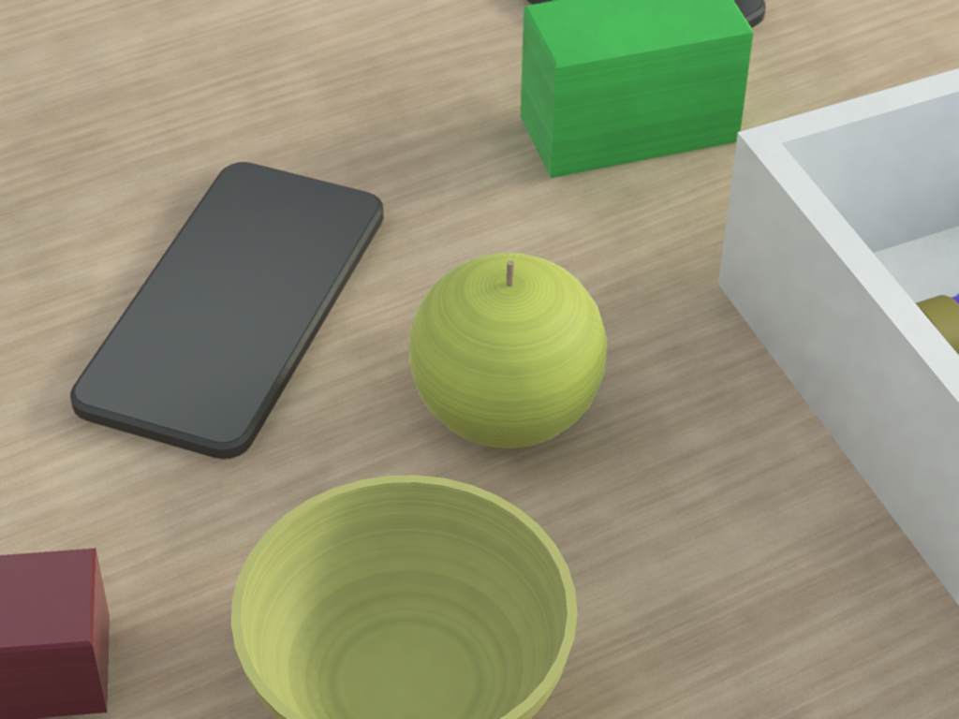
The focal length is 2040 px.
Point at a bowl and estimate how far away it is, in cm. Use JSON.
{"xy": [404, 606], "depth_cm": 66.7}
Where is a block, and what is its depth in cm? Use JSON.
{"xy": [631, 80], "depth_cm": 79.6}
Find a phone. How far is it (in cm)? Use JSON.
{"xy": [228, 311], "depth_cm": 75.6}
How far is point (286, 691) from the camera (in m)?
0.631
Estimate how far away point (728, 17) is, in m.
0.803
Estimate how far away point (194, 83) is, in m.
0.862
